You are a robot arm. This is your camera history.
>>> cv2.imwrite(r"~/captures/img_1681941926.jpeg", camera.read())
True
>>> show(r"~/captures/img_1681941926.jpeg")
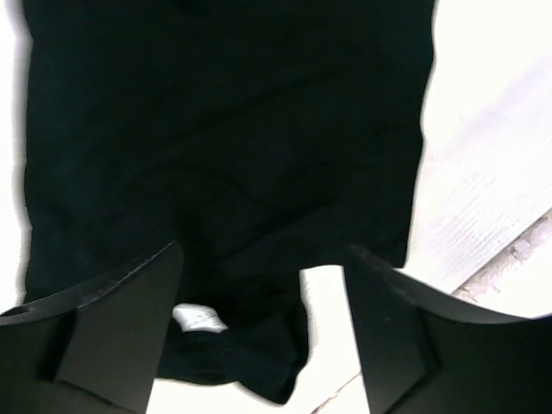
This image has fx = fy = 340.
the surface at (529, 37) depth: 19.2 centimetres
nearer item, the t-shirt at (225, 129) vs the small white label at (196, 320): The t-shirt
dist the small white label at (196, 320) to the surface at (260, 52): 18.9 centimetres
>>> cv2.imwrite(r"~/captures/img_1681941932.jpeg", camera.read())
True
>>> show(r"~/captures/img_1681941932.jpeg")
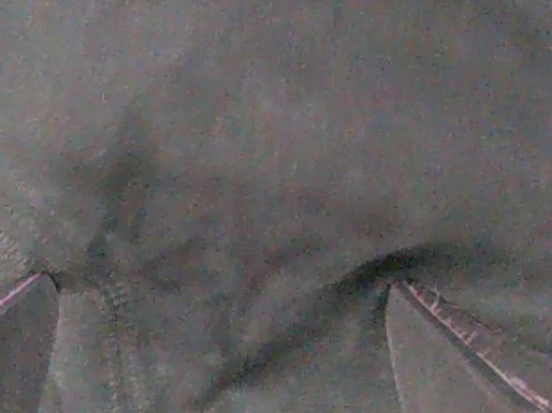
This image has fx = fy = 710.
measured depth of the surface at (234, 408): 16.7 centimetres
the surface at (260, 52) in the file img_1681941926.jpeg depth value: 19.7 centimetres
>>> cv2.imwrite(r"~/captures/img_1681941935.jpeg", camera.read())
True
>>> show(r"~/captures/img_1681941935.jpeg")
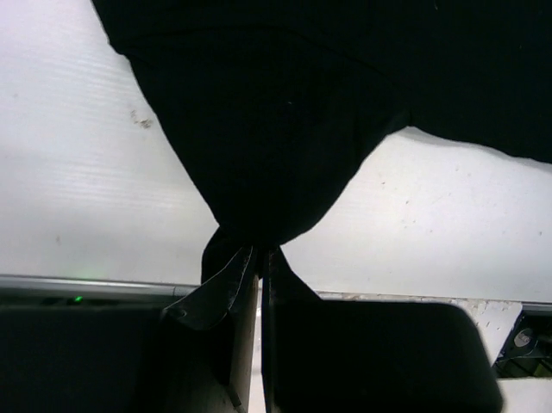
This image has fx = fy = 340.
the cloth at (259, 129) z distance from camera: 25.8 centimetres
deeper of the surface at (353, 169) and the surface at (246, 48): The surface at (353, 169)
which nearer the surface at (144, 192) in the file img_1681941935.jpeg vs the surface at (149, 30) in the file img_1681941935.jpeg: The surface at (149, 30) in the file img_1681941935.jpeg
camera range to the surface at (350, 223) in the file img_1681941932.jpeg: 14.0 centimetres
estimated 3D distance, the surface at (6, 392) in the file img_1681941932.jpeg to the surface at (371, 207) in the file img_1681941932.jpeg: 7.5 centimetres
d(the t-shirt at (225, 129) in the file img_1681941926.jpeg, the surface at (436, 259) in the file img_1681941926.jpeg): 16.9 centimetres
